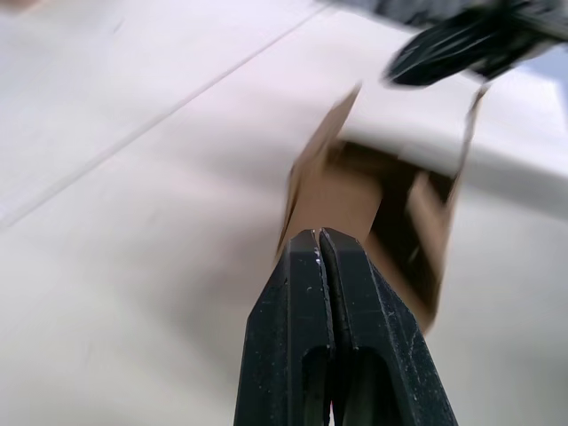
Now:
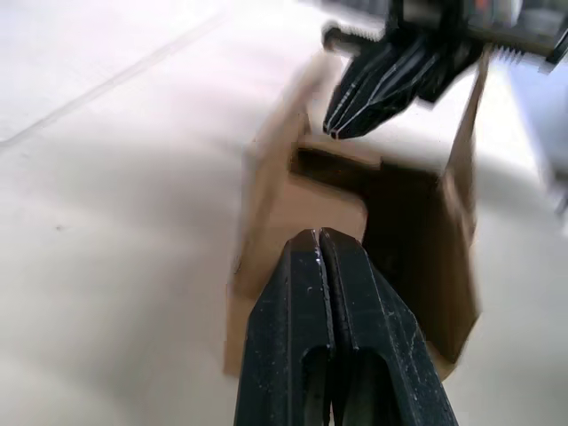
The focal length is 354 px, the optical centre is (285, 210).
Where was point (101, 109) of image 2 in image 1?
[186, 118]
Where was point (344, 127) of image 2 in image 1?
moved
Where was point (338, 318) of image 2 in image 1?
on the gripper
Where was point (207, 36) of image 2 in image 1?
[271, 52]
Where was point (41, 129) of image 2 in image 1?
[143, 133]
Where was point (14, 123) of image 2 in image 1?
[125, 129]
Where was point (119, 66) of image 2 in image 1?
[199, 81]
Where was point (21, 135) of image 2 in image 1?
[130, 138]
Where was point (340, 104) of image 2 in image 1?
moved
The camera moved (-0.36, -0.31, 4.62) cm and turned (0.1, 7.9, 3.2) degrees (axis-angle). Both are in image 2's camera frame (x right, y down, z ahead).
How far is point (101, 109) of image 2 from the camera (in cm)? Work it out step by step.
Match in image 1: (186, 118)
Lens distortion: small
With the camera's turn undone = (186, 118) rotated by (-0.1, -7.9, -3.2) degrees = (126, 121)
Parallax in x = 126 - 101 = 25 px
Pixels from centre = 126 - 285 = -159 px
Depth = (focal length * move right - pixels from centre * move ahead) / parallax = (354 * (-0.36) - (-159) * 4.62) / 25 = (-127.44 - (-734.58)) / 25 = 607.14 / 25 = 24.3 cm
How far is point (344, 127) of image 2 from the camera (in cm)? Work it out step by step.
Match in image 1: it moved, so can't triangulate
Estimated depth ~ 13.6 cm
